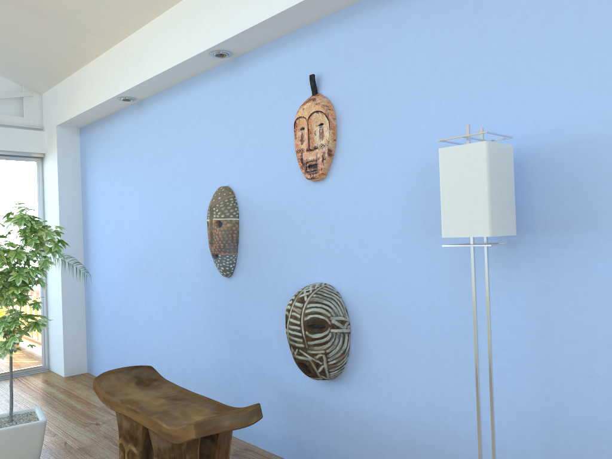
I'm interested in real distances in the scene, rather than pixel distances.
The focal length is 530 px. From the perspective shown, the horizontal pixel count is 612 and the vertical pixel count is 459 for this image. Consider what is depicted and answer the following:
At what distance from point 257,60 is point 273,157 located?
556 mm

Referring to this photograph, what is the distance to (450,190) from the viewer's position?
68.9 inches

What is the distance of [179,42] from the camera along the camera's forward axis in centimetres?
309

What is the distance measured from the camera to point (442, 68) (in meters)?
2.05

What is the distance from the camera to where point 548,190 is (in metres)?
1.77

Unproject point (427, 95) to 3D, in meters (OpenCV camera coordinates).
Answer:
(0.48, -0.53, 2.10)

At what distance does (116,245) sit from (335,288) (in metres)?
2.43

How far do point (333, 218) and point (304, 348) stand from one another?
612 millimetres

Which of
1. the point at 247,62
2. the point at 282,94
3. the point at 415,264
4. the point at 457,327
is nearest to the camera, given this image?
the point at 457,327

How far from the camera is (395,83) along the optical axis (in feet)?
7.27

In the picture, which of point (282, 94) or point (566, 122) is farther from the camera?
point (282, 94)

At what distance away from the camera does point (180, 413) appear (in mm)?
2231

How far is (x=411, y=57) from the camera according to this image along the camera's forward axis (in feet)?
7.07

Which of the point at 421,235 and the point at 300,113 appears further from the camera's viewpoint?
the point at 300,113

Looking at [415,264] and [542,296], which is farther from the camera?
[415,264]

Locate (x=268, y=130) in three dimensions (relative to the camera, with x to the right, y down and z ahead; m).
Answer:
(-0.20, -0.53, 2.83)

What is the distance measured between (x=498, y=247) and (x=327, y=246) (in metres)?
0.86

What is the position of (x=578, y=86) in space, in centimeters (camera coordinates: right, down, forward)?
(87, -46, 169)

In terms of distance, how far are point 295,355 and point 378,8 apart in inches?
62.6

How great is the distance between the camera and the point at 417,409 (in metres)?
2.17

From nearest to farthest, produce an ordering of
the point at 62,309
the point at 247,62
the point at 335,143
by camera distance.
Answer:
the point at 335,143, the point at 247,62, the point at 62,309

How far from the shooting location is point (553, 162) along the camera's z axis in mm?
1752

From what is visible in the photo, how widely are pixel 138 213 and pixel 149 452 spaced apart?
2.00 m
